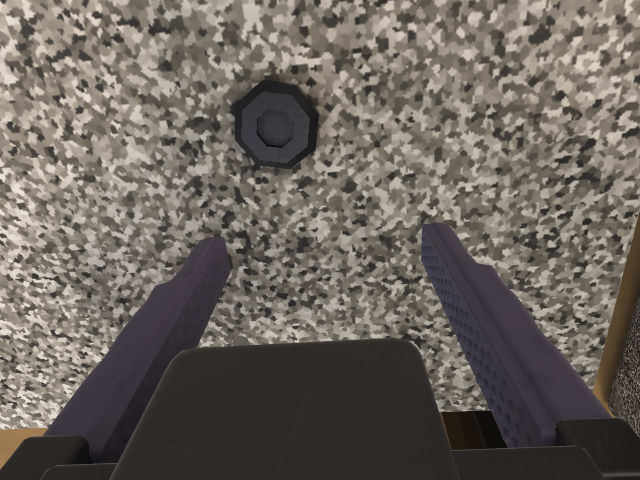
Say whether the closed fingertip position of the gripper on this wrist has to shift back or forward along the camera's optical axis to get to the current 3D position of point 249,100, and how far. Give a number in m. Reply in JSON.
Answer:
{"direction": "forward", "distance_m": 0.047}

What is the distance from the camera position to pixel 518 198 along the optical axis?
0.24 metres

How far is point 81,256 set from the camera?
10.89 inches

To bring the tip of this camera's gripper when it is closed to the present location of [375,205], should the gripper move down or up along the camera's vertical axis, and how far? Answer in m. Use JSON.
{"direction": "up", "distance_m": 0.025}

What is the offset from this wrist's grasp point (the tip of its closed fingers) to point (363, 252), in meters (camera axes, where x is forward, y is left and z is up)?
(0.097, -0.027, -0.005)

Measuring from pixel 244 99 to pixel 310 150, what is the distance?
1.76 inches

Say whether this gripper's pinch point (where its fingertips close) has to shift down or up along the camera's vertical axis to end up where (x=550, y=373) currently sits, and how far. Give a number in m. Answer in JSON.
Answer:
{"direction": "down", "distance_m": 0.024}

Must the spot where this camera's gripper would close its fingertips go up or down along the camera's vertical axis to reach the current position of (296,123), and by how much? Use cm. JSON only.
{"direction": "up", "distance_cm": 6.7}

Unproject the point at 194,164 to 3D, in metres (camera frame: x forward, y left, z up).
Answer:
(0.244, 0.076, 0.046)

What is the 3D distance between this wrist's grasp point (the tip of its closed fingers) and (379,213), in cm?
9.4

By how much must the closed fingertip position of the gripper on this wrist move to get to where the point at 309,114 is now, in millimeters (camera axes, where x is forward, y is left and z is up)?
(48, 7, 71)

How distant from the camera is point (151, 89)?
8.88 inches

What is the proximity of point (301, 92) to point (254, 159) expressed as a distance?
0.05m

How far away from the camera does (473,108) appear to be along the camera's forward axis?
8.76 inches

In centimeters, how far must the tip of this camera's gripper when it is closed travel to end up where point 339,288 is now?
11.5

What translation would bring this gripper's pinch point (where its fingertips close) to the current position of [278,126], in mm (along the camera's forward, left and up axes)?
(55, 25, 67)

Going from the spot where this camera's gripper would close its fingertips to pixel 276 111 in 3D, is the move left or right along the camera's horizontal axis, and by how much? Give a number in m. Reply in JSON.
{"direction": "left", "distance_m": 0.025}

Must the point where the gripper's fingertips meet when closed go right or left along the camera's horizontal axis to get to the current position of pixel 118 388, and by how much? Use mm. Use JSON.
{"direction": "left", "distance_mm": 46}

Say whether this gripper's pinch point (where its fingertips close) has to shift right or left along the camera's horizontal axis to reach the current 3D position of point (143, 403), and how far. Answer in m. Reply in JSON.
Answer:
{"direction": "left", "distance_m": 0.042}
